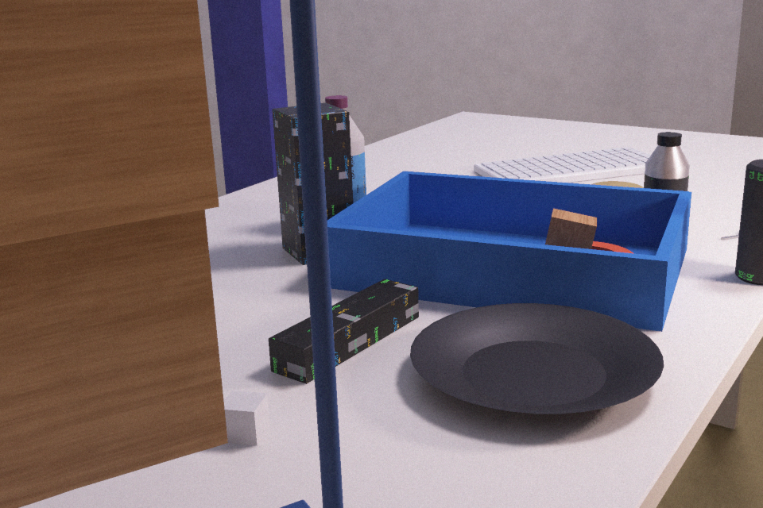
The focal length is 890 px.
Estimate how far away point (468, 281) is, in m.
0.958
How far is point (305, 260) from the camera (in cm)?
110.7
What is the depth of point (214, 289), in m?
1.041
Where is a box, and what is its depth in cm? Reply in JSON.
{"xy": [350, 328], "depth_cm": 84.9}
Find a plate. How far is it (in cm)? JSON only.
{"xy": [536, 358], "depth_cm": 83.6}
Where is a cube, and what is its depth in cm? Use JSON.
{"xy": [571, 229], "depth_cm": 98.0}
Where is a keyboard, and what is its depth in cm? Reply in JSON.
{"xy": [569, 166], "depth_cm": 146.0}
